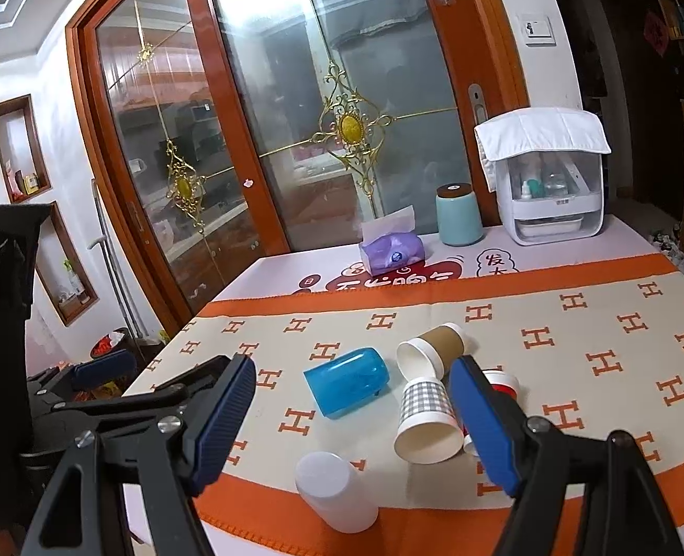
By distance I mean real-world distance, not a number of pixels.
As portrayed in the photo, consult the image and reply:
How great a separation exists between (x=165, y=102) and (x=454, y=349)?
47.94 inches

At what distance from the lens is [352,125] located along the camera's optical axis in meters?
0.793

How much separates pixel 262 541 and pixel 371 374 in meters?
0.250

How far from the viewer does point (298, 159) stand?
88.8 cm

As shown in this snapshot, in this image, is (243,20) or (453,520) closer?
(453,520)

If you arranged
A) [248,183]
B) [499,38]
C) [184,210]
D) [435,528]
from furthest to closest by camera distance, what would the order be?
[184,210]
[248,183]
[499,38]
[435,528]

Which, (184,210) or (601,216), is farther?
(184,210)

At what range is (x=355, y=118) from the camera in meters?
0.784

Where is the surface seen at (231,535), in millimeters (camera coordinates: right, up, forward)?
(-128, -292, 260)

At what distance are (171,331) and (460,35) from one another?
1659 millimetres

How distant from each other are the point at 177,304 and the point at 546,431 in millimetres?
1582

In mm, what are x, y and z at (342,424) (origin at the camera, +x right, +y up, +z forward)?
(-1, -189, 385)

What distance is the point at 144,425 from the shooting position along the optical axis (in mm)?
95

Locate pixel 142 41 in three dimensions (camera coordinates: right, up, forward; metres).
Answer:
(-0.783, 0.907, 0.797)

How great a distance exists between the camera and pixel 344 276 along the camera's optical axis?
75.8 centimetres

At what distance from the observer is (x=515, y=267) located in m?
0.581

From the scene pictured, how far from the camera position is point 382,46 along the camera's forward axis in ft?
2.205

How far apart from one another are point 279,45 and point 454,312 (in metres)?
0.836

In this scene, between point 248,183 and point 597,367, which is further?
point 248,183

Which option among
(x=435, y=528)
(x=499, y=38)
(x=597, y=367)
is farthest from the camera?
(x=499, y=38)

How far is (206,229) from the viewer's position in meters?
1.163

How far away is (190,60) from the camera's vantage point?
2.713 feet

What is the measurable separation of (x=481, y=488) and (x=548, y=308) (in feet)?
1.056
